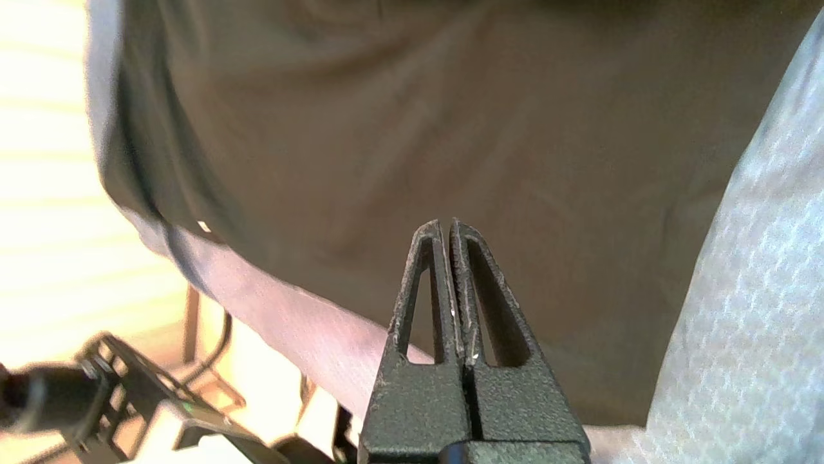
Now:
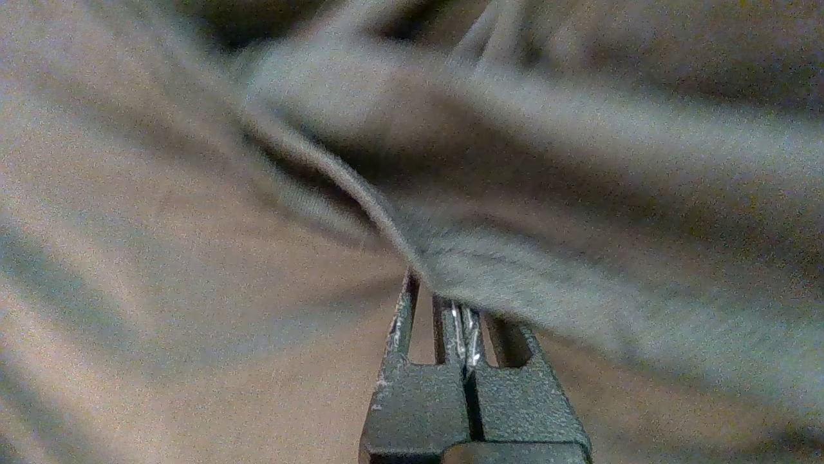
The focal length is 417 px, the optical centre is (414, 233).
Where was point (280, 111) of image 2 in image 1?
out of view
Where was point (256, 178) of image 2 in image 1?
out of view
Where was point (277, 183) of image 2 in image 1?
out of view
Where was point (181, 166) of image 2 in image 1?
out of view
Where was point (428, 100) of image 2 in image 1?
out of view
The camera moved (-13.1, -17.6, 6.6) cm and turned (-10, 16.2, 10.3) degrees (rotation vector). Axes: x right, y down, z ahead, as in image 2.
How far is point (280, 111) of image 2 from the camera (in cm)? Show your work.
Same point in image 1: out of view, so can't triangulate
Depth ≈ 15.2 cm
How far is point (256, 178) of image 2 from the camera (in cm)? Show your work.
Same point in image 1: out of view, so can't triangulate
Depth ≈ 16.3 cm
